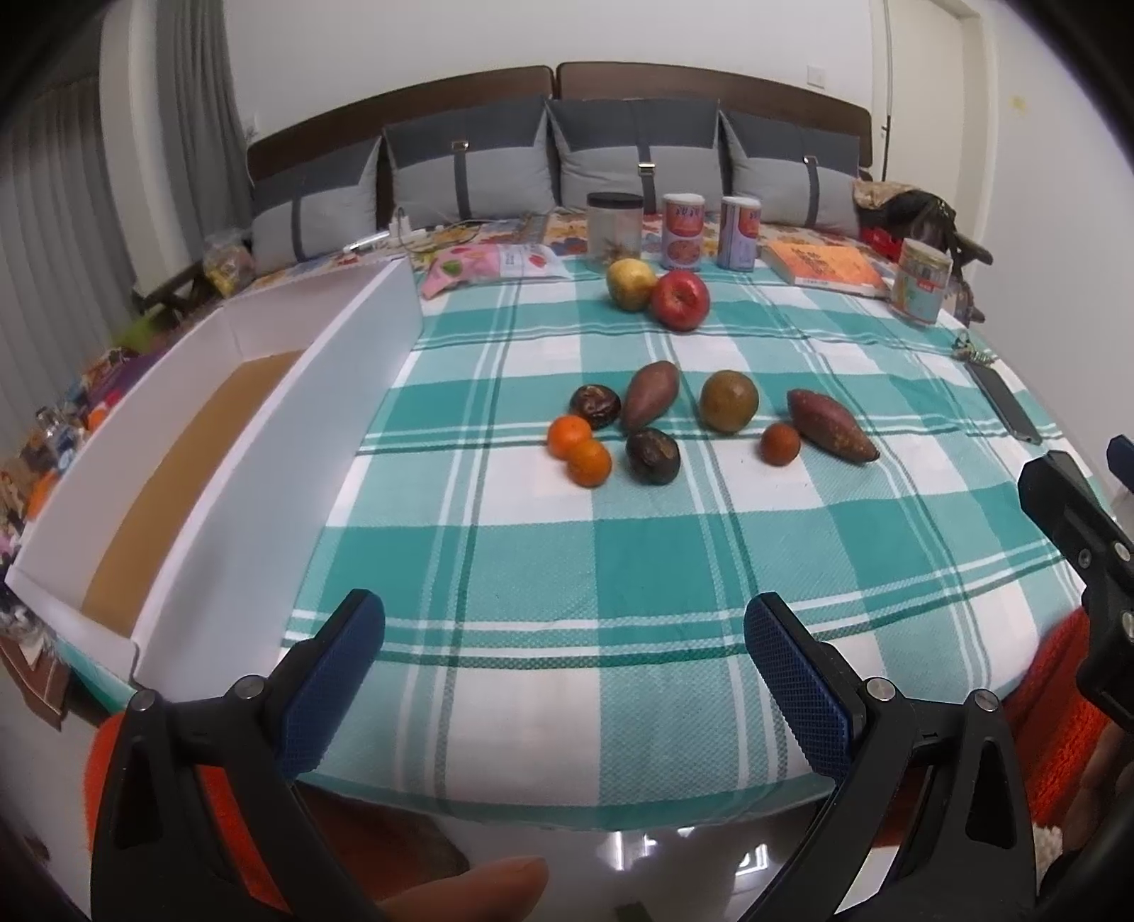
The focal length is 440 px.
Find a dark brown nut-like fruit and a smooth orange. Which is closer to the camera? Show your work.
Dark brown nut-like fruit: at (592, 401), depth ~ 34.3 cm
Smooth orange: at (588, 462), depth ~ 29.8 cm
Depths: 29.8 < 34.3
Answer: smooth orange
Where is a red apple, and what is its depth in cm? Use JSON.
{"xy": [679, 302], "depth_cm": 44.3}
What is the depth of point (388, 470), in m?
0.332
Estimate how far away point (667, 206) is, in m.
0.550
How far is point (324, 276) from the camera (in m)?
0.442
